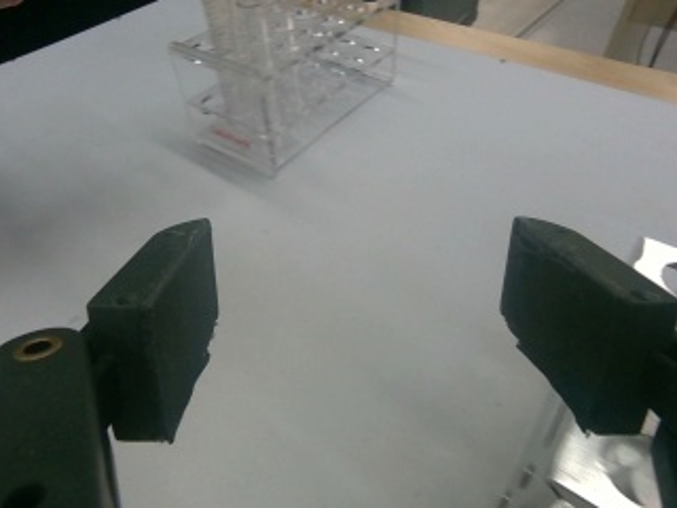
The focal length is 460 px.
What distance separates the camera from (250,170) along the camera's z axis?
0.32 metres

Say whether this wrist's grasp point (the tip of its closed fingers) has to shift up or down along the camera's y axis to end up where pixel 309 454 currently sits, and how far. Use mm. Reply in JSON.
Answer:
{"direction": "down", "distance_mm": 76}

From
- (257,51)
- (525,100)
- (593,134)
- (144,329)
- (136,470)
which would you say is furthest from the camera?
(525,100)

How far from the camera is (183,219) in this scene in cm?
28.5

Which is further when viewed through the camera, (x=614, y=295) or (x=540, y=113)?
(x=540, y=113)

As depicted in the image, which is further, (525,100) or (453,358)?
(525,100)

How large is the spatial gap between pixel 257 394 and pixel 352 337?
0.173ft

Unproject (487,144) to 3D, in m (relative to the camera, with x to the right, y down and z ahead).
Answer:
(0.106, -0.078, 0.331)

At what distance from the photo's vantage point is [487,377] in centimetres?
21.1

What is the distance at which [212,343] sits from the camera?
0.737 feet

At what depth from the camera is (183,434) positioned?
0.20 meters

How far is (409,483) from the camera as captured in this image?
0.18 m

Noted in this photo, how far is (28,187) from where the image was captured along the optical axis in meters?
0.31

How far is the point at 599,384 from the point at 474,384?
141 mm

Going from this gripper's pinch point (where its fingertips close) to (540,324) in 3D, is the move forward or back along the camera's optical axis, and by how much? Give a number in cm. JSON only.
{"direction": "back", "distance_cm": 2.5}

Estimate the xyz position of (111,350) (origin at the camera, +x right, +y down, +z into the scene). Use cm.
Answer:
(-3.5, 1.5, 7.0)

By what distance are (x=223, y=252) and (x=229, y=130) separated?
93 mm

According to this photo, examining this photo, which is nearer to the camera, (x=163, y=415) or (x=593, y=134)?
(x=163, y=415)

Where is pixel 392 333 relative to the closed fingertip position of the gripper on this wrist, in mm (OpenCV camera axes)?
(20, 33, 115)

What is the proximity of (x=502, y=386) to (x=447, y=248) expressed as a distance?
3.36 inches

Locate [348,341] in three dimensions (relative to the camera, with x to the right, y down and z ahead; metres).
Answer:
(0.004, 0.043, 0.225)

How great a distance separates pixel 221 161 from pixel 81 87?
185mm

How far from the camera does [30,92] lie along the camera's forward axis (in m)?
0.40

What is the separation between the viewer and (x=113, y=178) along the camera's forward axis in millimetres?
314

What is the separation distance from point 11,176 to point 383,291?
276mm

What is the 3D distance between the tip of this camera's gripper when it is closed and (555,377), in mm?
46

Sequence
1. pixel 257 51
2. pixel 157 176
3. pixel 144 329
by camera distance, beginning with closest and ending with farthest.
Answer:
pixel 144 329 < pixel 257 51 < pixel 157 176
